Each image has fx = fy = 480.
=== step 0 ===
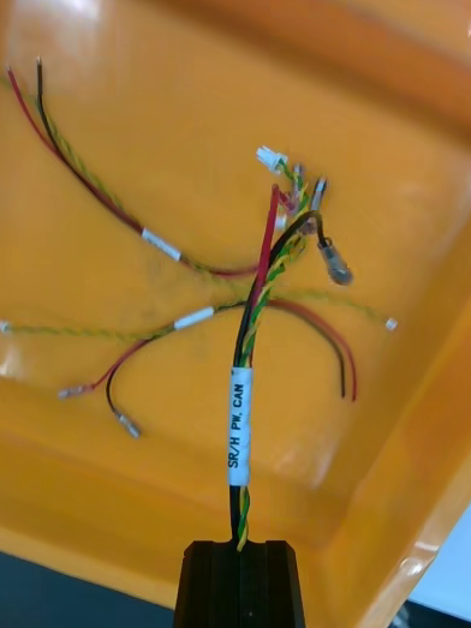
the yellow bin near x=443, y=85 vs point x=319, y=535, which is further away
point x=319, y=535
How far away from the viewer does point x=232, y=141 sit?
9.5 inches
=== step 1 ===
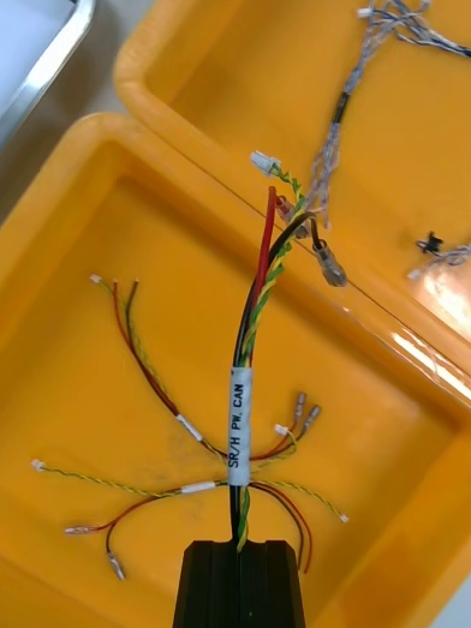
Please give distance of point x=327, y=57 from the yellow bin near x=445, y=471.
11.8 inches
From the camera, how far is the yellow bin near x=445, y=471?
13.4 inches
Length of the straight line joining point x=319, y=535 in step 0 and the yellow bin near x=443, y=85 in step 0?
10.7 inches
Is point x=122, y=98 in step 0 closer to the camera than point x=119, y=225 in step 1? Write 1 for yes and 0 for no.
1
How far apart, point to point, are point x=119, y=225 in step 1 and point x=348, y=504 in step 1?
10.1 inches
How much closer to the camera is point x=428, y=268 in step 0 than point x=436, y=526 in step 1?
2.2 inches
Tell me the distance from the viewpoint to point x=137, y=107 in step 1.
9.6 inches
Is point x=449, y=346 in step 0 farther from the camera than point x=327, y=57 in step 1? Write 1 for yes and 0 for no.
0
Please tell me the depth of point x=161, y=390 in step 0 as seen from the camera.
11.2 inches
